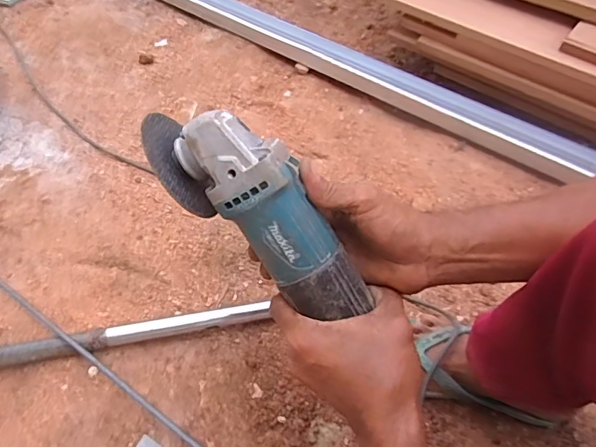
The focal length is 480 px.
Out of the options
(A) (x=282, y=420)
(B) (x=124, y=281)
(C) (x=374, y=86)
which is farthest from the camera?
(C) (x=374, y=86)

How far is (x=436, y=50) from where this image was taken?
37.09 inches

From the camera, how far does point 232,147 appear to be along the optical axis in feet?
1.133

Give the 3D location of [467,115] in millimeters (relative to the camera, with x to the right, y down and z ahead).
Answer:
(326, -211, 948)

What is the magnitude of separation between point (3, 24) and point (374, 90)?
2.784 ft

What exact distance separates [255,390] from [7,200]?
49.4cm

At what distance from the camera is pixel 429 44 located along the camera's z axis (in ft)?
3.100

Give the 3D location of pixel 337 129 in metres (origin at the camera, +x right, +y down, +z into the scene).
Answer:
(0.074, -0.182, 0.922)

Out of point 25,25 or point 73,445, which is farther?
point 25,25

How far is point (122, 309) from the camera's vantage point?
64.8cm

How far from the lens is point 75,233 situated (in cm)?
70.8

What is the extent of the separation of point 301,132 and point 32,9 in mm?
731

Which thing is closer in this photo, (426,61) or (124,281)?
(124,281)

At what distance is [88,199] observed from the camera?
2.501 ft

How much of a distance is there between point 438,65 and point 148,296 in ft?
2.404

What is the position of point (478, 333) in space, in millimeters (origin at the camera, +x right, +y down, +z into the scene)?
(186, 114, 515)

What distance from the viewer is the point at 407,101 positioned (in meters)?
0.929

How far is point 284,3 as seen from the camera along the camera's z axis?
1176mm

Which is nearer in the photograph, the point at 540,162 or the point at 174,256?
the point at 174,256

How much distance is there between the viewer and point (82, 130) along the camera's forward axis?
0.851 meters

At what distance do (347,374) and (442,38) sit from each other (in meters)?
0.765

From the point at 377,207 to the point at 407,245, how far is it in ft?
0.124

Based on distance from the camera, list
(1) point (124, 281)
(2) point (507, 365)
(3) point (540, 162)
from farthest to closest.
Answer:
1. (3) point (540, 162)
2. (1) point (124, 281)
3. (2) point (507, 365)
